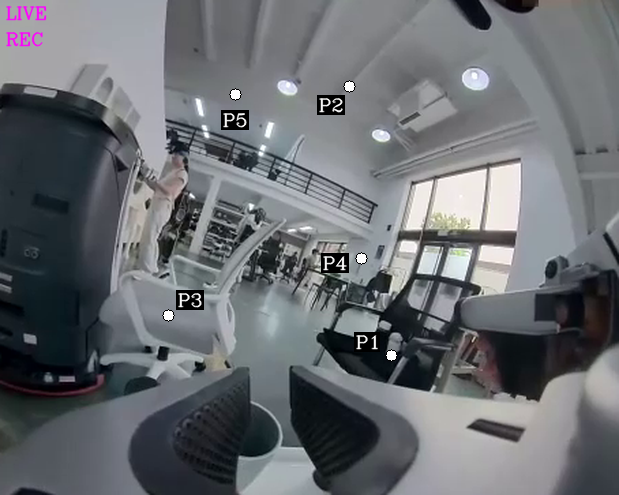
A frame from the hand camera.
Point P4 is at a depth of 6.76 m.
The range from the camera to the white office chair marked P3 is 0.52 m.
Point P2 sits 5.01 m from the camera.
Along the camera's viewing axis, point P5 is 5.29 m out.
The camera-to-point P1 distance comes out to 1.01 m.
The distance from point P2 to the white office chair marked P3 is 6.64 m.
